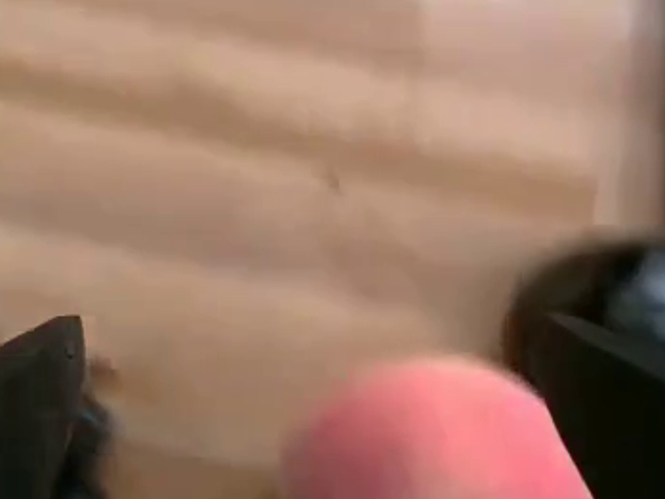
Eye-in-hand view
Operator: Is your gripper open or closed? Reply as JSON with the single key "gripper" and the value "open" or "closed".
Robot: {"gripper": "open"}
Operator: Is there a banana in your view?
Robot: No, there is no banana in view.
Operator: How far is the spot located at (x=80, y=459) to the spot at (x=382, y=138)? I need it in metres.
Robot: 0.150 metres
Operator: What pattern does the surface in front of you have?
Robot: Light and darker wood-toned stripes
